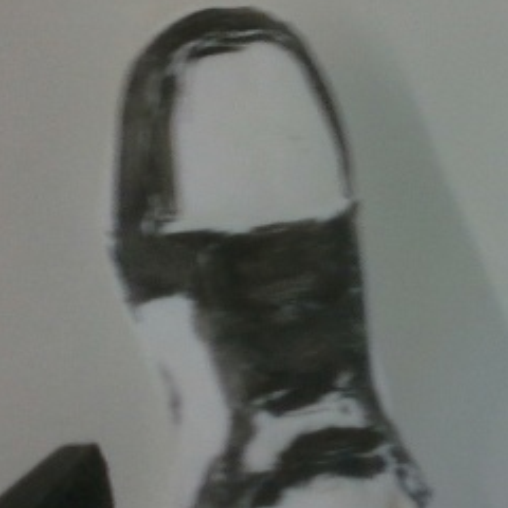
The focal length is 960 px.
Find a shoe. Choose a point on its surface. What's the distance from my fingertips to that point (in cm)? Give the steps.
Where the fingertips would meet: at (425, 493), depth: about 11.9 cm
Shoe: at (263, 343), depth: about 19.0 cm
Ahead = object depth - fingertip depth = 19.0 - 11.9 = 7.1 cm
Right of the fingertips: about -3.0 cm
Down from the fingertips: about -1.3 cm
Distance = sqrt(ahead^2 + right^2 + down^2) = sqrt(7.1^2 + (-3.0)^2 + (-1.3)^2) = 7.8 cm
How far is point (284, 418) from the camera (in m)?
0.18
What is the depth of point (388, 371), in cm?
25.9
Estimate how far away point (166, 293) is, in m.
0.20
